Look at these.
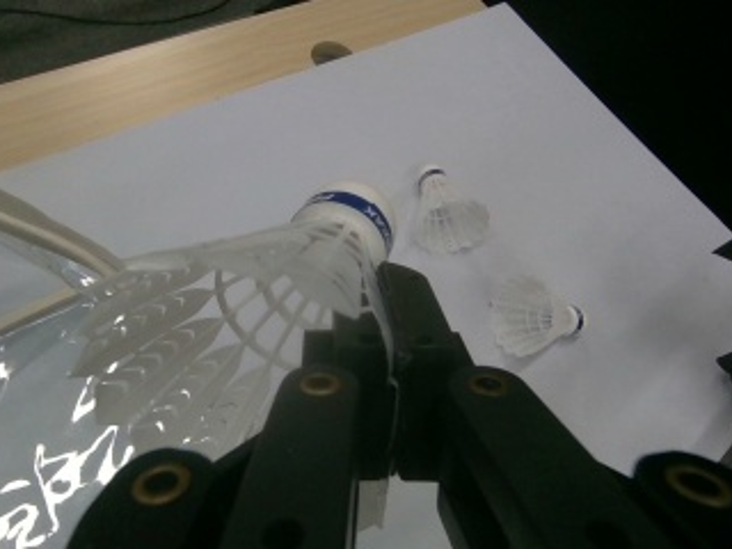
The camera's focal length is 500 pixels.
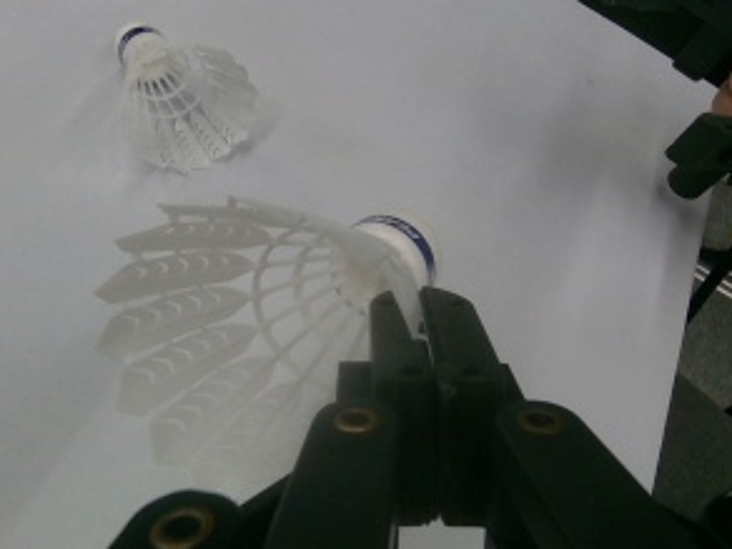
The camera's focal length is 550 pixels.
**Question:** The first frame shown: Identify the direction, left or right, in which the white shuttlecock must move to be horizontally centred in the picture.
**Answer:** left

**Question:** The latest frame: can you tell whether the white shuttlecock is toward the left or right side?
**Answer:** left

